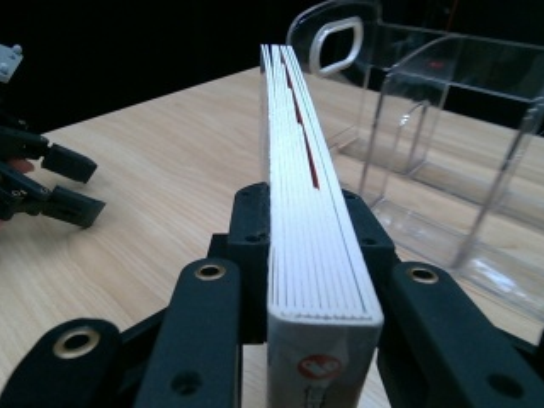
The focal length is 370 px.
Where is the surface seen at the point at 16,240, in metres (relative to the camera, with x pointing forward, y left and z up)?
(0.276, 0.195, -0.028)

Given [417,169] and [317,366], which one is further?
[417,169]

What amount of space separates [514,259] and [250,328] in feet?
0.861

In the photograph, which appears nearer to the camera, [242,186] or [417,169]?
[242,186]

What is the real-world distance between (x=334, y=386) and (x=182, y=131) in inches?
15.75

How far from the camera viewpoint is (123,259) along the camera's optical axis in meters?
0.262

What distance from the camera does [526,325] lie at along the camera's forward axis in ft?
0.742

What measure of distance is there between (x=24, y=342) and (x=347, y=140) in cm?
33.5

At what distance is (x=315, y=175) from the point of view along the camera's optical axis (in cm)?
9.8

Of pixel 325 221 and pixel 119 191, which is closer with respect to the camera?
pixel 325 221

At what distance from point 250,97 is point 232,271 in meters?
0.483

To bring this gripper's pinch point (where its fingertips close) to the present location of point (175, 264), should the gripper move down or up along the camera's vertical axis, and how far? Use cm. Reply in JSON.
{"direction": "down", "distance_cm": 3.6}

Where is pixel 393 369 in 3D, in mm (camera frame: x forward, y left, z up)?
(73, -24, -33)

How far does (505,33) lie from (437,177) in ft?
4.479

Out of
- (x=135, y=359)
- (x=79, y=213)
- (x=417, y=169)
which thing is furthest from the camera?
(x=417, y=169)

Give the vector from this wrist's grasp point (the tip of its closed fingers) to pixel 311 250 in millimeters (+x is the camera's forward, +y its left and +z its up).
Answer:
(-40, -1, -3)

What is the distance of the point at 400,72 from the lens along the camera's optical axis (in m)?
0.238

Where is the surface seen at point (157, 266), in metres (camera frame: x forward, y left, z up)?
(0.258, 0.081, -0.044)

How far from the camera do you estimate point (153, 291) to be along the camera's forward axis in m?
0.240

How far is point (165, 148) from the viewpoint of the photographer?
1.306ft

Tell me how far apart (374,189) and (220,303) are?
0.253 meters

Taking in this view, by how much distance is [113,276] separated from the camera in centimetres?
24.9

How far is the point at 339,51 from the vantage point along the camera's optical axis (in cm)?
33.1

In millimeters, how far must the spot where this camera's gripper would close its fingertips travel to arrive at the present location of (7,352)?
193

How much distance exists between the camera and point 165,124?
446 millimetres

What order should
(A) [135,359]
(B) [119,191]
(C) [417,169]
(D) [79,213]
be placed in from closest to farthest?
(A) [135,359] < (D) [79,213] < (B) [119,191] < (C) [417,169]

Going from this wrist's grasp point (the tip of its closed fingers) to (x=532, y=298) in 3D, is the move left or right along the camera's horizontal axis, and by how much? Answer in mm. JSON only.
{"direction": "right", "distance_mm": 164}
